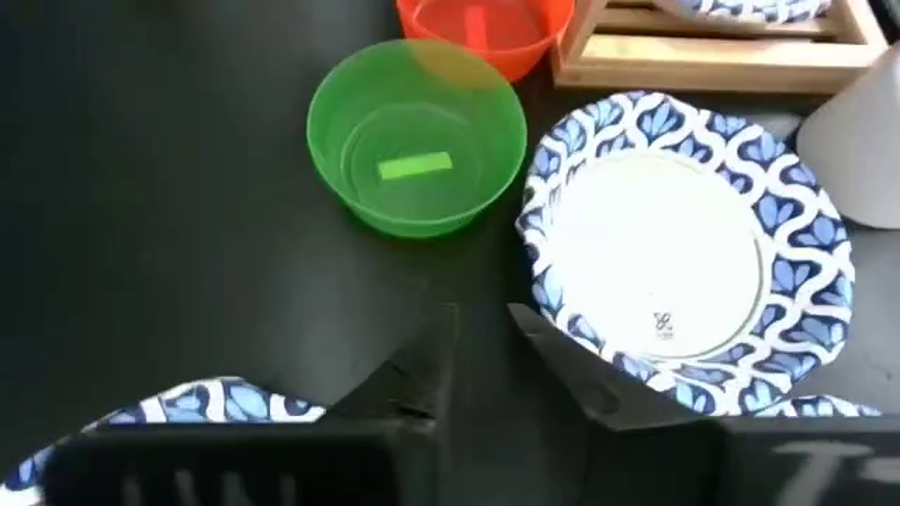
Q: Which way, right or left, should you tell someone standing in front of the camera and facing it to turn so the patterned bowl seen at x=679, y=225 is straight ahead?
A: left
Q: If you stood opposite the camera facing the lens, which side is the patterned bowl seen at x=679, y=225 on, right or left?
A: left
